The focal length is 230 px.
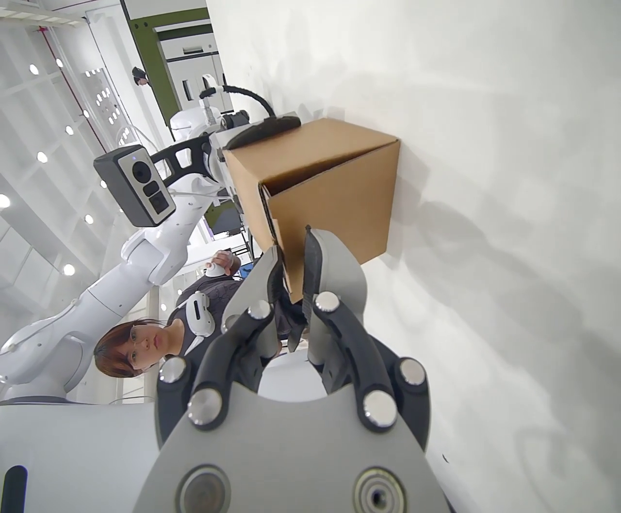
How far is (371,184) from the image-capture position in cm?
12.5

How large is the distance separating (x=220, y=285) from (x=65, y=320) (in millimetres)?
520

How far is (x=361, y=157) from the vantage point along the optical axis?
11.3 centimetres

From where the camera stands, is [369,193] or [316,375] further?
[316,375]

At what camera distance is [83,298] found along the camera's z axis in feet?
1.435

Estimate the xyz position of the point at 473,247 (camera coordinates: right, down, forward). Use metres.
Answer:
(0.076, 0.001, 0.099)

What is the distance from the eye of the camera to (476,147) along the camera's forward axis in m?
0.082

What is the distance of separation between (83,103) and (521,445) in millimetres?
8067

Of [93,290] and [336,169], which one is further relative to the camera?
[93,290]

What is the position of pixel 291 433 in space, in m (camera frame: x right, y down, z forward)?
(-0.002, 0.043, 0.050)

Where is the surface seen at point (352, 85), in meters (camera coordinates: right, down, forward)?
(0.030, -0.095, 0.134)

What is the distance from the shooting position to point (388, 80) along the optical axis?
108 millimetres

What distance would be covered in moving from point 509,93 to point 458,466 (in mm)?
266

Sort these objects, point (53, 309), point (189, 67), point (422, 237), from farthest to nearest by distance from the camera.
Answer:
point (53, 309)
point (189, 67)
point (422, 237)

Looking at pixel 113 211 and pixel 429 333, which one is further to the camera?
pixel 113 211

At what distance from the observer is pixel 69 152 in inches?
186.08

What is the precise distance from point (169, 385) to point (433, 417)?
0.733 ft

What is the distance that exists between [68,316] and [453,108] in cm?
62.9

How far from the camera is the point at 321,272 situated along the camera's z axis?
0.321 feet

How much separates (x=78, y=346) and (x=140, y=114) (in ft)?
22.883

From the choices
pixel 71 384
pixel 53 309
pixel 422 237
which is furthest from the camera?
pixel 53 309

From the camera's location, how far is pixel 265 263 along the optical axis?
0.369ft

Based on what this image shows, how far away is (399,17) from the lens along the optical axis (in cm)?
8.9
